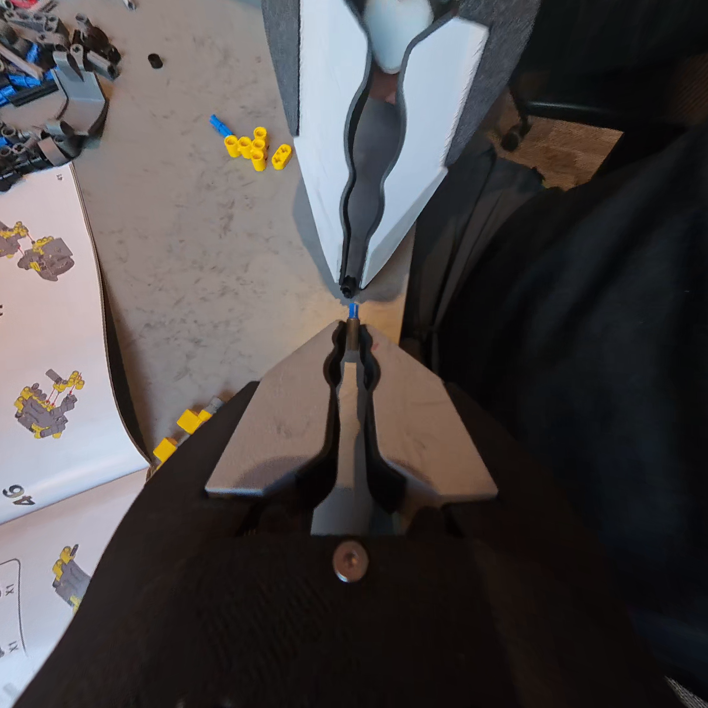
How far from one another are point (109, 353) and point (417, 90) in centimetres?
18.4

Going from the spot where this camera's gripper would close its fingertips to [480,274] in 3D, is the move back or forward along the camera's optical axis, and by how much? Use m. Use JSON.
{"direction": "forward", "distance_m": 0.092}

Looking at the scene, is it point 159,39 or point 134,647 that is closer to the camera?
point 134,647

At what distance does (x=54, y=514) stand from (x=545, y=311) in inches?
10.27

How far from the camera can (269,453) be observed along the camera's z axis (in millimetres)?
72

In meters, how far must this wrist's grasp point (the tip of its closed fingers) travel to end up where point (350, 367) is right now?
0.02

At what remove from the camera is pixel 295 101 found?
4.51 inches

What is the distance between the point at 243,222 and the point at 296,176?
4.4cm

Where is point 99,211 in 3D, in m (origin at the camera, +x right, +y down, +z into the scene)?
(-0.145, -0.081, 0.169)

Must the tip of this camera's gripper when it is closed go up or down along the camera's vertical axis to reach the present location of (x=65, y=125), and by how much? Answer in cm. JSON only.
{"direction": "up", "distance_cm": 11.1}

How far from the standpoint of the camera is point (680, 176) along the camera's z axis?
0.466 ft

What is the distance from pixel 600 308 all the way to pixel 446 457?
131mm

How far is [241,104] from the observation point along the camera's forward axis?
0.19 metres

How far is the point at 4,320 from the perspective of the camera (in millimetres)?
149

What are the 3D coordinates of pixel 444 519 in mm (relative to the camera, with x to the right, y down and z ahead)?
(18, 34, 61)

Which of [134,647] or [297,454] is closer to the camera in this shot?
[134,647]

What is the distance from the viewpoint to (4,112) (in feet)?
0.58

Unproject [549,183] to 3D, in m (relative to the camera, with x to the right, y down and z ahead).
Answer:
(0.653, -0.567, 0.990)

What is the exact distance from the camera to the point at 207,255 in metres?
0.17

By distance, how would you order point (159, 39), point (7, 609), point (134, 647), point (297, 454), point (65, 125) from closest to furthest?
1. point (134, 647)
2. point (297, 454)
3. point (7, 609)
4. point (65, 125)
5. point (159, 39)

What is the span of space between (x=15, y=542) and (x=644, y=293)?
0.29 meters

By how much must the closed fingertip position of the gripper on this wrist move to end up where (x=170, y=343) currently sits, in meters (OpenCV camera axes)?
(-0.097, 0.009, 0.005)

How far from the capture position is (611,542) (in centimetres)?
13.7

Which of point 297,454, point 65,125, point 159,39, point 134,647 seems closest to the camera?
point 134,647

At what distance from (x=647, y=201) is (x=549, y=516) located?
17.7 cm

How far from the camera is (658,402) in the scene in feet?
0.41

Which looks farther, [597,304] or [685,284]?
[597,304]
